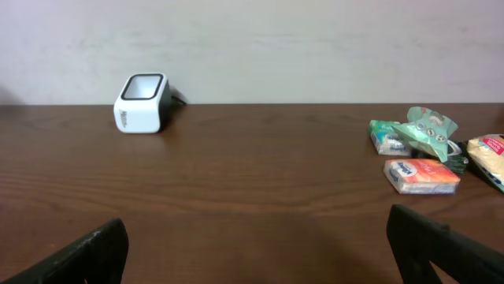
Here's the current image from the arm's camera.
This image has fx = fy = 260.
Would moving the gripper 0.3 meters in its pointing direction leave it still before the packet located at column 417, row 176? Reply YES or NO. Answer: NO
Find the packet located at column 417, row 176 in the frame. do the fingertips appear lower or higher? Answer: lower
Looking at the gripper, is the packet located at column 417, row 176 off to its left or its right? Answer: right
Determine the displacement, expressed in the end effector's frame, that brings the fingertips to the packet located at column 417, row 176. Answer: right 0.218 meters / down 0.108 meters / forward 0.212 meters
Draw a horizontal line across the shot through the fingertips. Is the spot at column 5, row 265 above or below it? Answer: below
